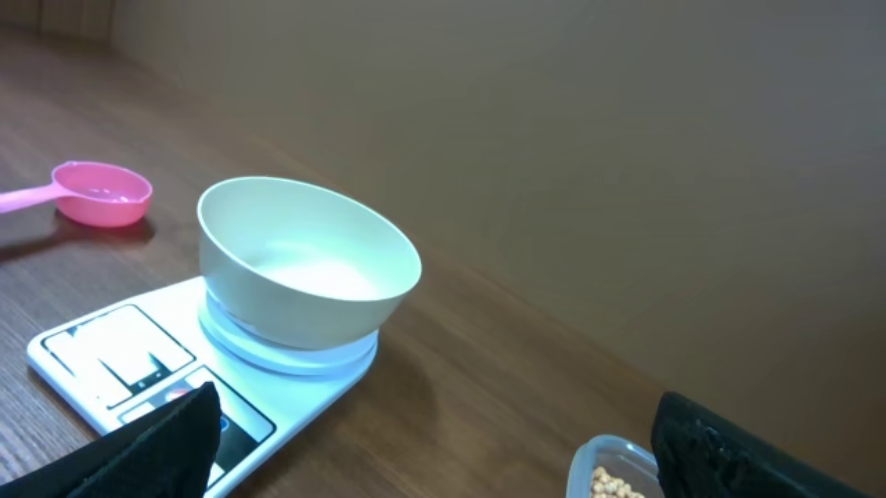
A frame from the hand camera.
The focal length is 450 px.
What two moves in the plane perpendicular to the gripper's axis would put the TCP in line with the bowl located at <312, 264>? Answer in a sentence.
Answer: The in-plane displacement from the gripper axis to the bowl located at <312, 264> amounts to 11.4 cm left and 10.8 cm down.
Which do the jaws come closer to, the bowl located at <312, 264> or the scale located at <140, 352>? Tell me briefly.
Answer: Should be the scale.
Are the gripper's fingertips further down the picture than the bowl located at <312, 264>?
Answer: Yes.
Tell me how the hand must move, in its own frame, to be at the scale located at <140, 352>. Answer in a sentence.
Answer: Shift 18.8 cm left, 10.4 cm down and 15.4 cm forward.
